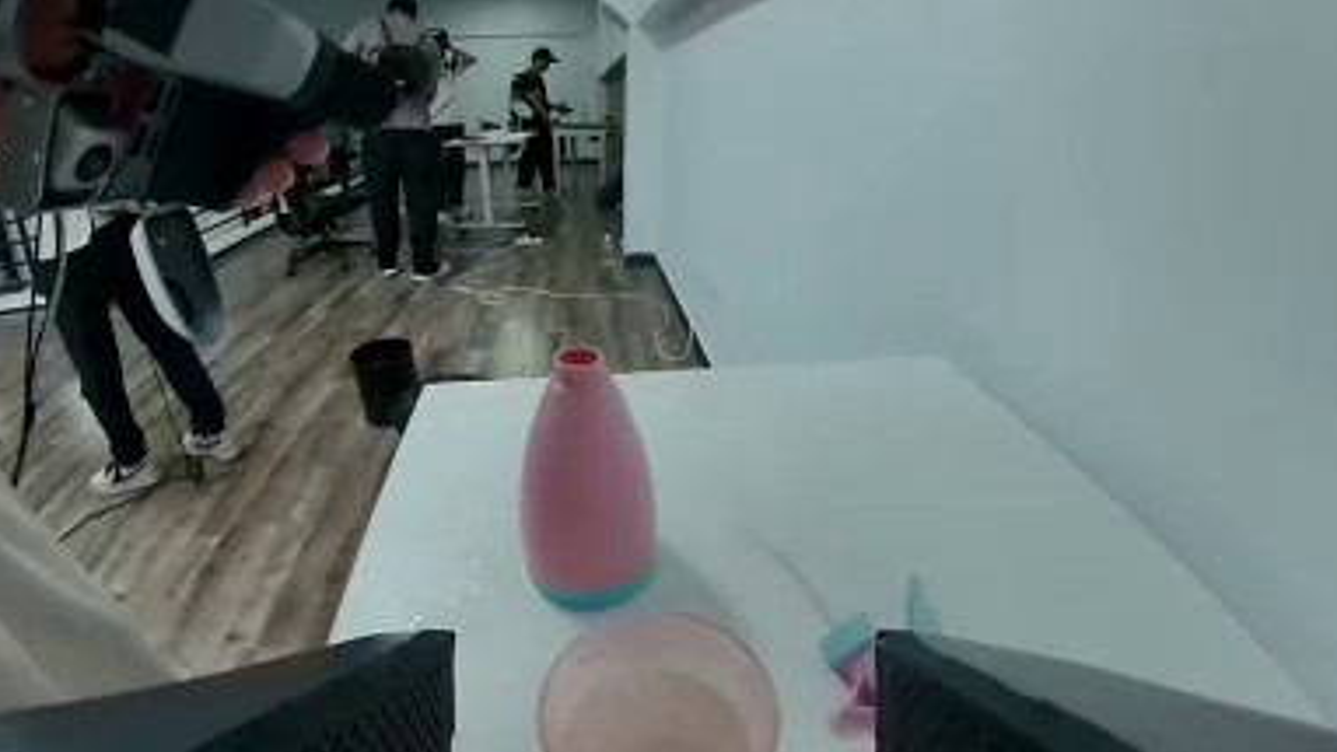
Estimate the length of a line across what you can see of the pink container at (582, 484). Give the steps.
Real size ≈ 7.1 cm
Edges: (519, 479), (649, 479)
Apparent size = 649 − 519 = 130 px
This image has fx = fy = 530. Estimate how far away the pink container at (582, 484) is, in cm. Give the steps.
Depth = focal length × real size ÷ apparent size = 530 × 7.1 ÷ 130 = 28.9 cm
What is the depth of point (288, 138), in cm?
17.7
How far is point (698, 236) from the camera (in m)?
2.253
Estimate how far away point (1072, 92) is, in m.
0.423
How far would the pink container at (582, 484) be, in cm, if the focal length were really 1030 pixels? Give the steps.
Depth = focal length × real size ÷ apparent size = 1030 × 7.1 ÷ 130 = 56.3 cm
